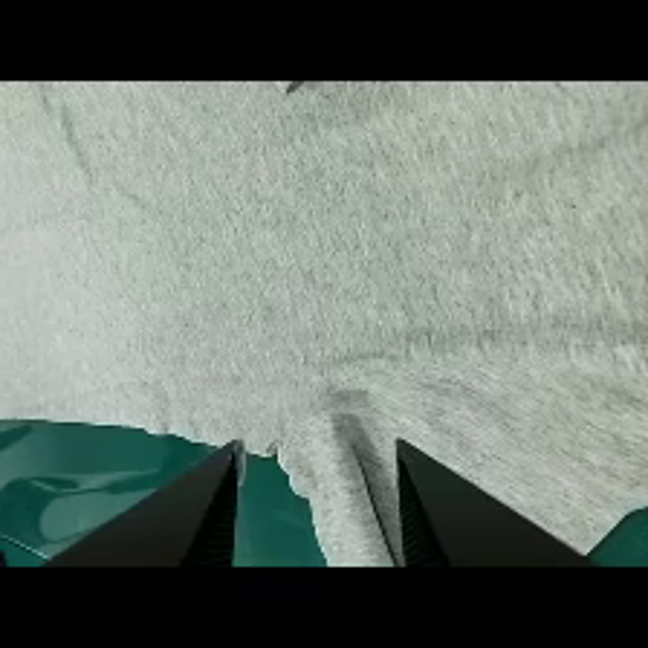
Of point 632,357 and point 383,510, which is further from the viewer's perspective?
point 383,510

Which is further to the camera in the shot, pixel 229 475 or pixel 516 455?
pixel 516 455

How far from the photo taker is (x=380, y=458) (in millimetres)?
318

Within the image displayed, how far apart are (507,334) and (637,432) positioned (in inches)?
2.28

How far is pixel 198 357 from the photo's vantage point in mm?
373

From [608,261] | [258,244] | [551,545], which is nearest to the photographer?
[551,545]

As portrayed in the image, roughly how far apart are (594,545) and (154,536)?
21.9cm

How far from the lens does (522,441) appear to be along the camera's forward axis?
27.2cm

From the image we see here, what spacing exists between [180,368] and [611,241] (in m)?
0.238

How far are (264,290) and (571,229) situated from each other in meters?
0.144

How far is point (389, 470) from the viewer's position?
0.316m

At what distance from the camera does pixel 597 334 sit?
240mm

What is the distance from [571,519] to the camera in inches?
10.62

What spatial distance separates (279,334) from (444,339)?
0.087 m

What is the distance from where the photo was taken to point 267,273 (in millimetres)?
321

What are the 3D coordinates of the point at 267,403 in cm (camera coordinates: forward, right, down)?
(35.3, -0.7, 2.3)

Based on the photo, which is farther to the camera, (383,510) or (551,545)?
(383,510)

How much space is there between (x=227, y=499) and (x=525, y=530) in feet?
0.207

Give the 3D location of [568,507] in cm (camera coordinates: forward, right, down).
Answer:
(26.9, 11.6, 6.0)

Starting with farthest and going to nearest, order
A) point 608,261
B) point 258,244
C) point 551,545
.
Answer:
point 258,244
point 608,261
point 551,545

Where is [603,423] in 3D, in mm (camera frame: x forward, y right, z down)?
(250, 121, 24)

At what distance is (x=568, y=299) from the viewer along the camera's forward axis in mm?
241

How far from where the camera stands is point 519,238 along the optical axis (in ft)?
0.802
